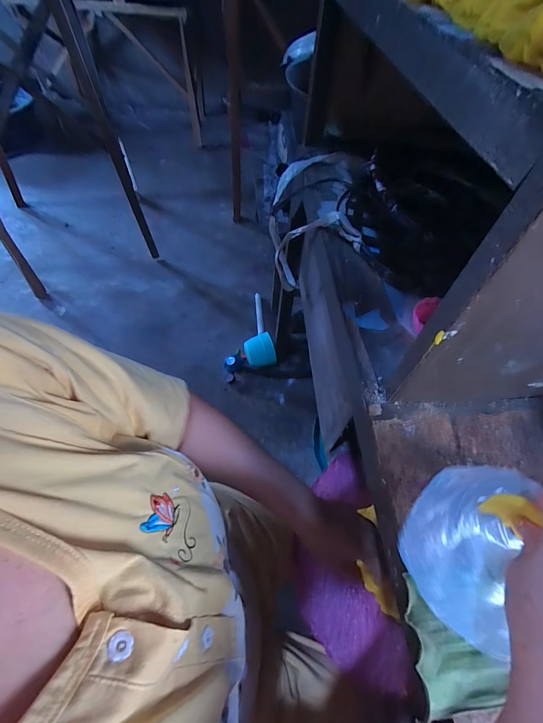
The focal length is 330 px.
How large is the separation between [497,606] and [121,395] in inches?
12.72

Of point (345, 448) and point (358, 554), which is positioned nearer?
point (358, 554)

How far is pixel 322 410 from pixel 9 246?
4.567 ft

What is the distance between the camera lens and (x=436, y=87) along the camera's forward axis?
236mm

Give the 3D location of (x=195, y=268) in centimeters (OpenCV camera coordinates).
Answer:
(-36.8, -44.9, 158.6)

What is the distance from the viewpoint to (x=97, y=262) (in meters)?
1.52

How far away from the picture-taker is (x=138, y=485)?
233 mm

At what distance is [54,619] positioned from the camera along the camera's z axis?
0.17m

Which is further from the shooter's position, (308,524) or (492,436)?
(308,524)

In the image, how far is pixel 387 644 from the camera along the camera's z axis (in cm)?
43.9

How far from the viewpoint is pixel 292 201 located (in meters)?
0.63

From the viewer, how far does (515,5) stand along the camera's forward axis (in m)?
0.22

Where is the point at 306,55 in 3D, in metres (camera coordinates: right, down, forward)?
(0.105, -0.910, 0.973)

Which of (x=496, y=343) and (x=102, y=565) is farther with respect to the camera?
(x=496, y=343)

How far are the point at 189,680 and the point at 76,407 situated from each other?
0.19m

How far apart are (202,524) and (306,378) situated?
100.8 cm

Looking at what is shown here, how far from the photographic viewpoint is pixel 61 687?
6.13 inches

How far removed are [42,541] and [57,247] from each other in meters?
1.75

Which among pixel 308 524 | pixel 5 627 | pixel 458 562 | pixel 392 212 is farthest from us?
pixel 392 212

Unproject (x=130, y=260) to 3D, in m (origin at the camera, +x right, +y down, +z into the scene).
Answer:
(-0.667, -0.478, 1.555)

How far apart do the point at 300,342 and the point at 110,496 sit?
1078mm

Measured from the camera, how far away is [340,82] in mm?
593

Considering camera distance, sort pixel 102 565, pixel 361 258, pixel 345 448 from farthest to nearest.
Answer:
pixel 345 448 > pixel 361 258 > pixel 102 565
